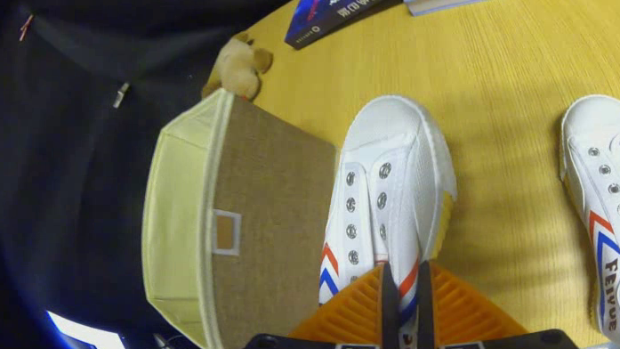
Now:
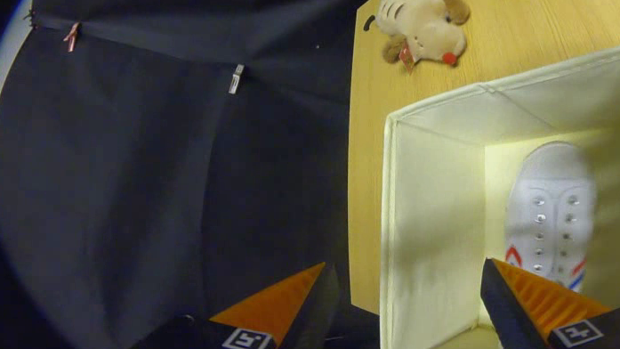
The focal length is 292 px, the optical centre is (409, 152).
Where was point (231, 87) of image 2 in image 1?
[116, 102]
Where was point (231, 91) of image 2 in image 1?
[115, 105]
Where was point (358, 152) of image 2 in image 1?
hidden
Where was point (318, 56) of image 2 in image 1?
[186, 85]
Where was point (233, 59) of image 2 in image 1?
[122, 77]
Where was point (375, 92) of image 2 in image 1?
hidden
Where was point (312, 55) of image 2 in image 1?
[182, 83]
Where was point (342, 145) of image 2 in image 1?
hidden
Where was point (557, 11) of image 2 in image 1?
[316, 65]
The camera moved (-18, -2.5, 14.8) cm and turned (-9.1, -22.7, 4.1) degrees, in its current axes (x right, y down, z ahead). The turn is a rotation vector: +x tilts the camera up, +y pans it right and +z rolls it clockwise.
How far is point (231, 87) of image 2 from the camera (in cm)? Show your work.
Match in image 1: (116, 102)
Lens distortion: too large to triangulate
Depth ≈ 81.4 cm
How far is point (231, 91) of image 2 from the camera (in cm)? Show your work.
Match in image 1: (115, 105)
Lens distortion: too large to triangulate
Depth ≈ 81.2 cm
